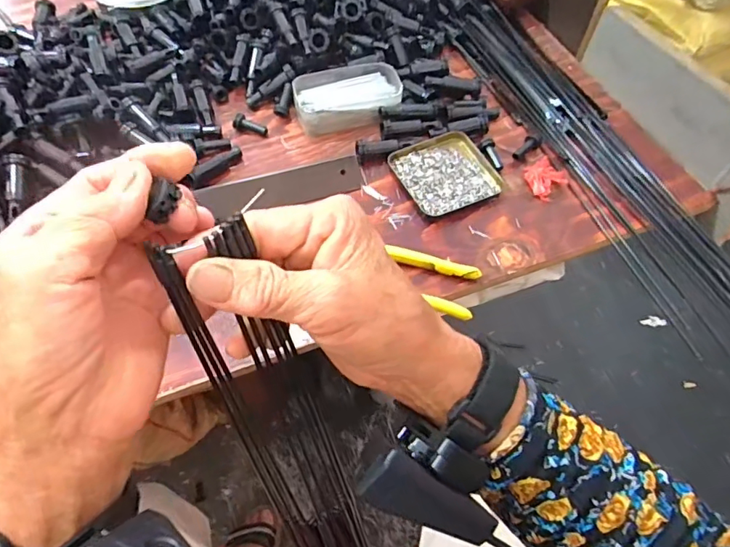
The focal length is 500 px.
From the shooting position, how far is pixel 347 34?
1.970 ft

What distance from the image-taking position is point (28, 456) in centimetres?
17.7

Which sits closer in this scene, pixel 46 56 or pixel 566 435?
pixel 566 435

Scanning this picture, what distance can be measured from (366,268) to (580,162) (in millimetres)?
415

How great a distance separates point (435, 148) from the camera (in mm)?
551

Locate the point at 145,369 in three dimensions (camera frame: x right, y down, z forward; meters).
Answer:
(-0.093, 0.041, 0.212)

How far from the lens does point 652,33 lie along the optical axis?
51.18 inches

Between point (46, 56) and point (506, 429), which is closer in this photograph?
point (506, 429)

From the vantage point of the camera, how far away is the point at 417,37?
24.12 inches

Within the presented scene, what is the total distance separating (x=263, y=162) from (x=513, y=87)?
1.028ft

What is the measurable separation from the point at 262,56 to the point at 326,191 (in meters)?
0.191

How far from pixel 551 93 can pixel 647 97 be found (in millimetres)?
104

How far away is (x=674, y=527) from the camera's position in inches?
10.44

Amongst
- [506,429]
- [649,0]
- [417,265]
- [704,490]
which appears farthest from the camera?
[649,0]

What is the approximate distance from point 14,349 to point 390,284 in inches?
5.67

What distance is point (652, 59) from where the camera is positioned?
54.2cm

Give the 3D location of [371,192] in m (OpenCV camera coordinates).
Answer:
(0.007, -0.085, 0.524)

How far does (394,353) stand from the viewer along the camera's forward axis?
22.5 centimetres

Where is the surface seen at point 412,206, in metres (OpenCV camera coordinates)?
(0.049, -0.069, 0.509)

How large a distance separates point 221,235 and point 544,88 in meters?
0.508

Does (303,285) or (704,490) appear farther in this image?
(704,490)

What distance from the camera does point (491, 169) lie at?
531mm

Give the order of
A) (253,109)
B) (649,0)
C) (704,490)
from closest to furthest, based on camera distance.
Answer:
(253,109) < (704,490) < (649,0)
